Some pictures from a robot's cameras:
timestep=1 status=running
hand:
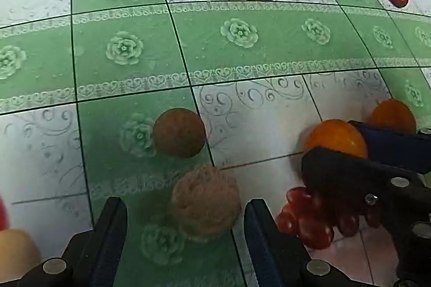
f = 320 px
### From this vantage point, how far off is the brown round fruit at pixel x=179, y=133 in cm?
13.4

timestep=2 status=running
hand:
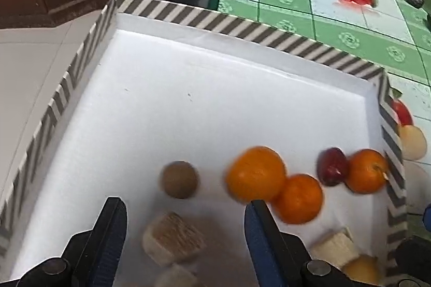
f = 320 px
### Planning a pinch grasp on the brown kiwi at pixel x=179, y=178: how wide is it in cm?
2.4

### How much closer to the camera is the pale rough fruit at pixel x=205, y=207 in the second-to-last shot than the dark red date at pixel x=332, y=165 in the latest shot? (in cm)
7.1

